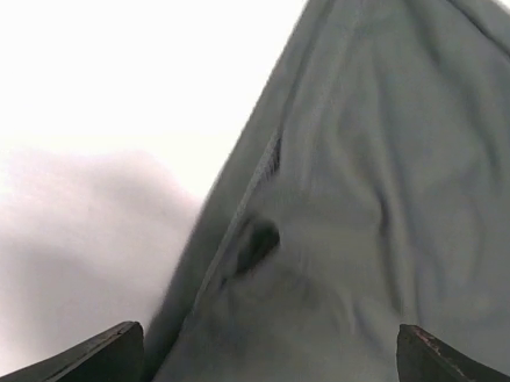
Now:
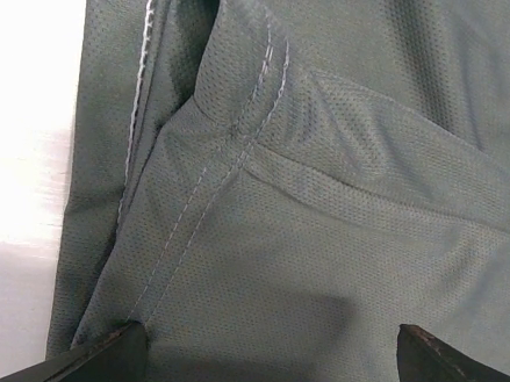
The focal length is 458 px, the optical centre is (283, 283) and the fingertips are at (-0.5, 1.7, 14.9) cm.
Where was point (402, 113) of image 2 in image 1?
[372, 304]
